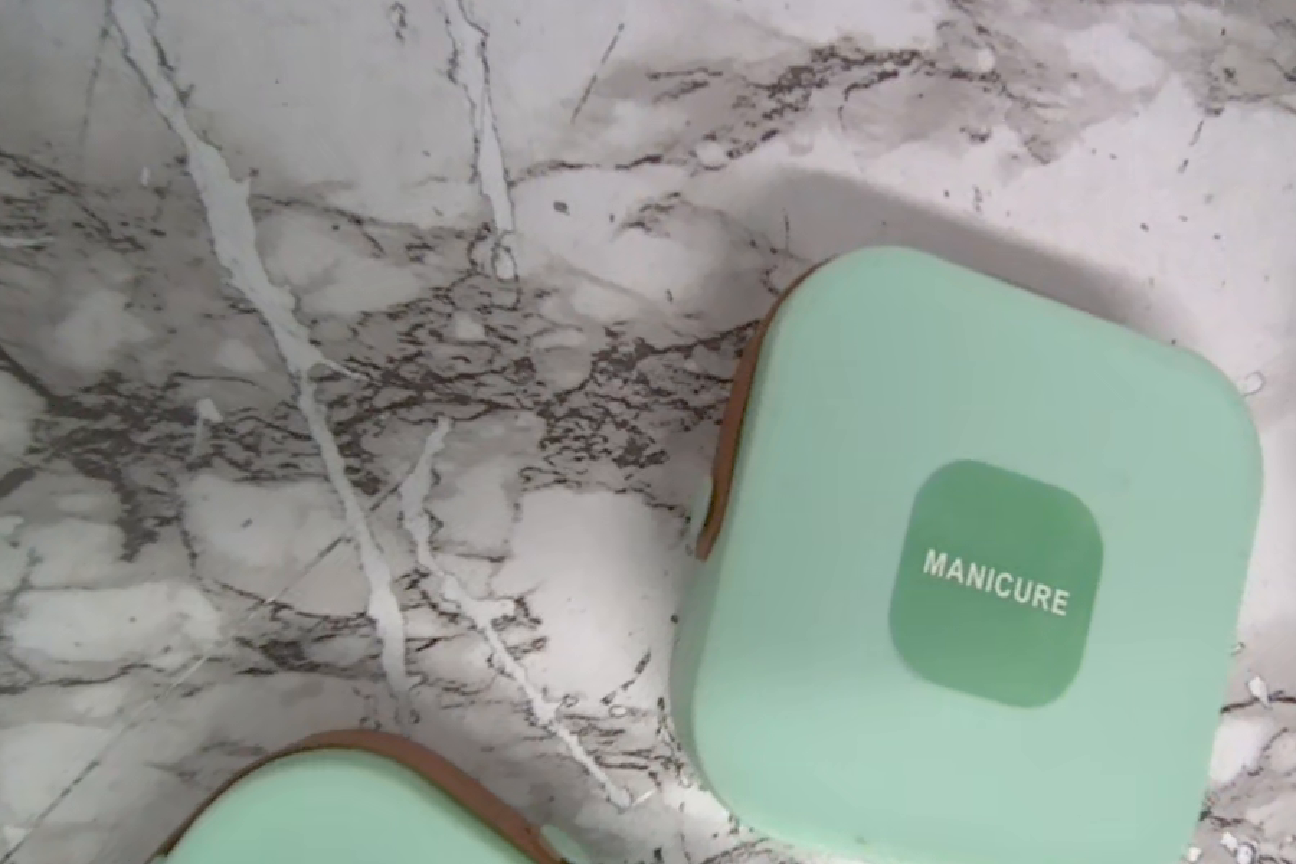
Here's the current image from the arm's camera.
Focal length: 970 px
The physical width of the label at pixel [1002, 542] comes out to 3.9 cm.
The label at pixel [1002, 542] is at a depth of 17.9 cm.
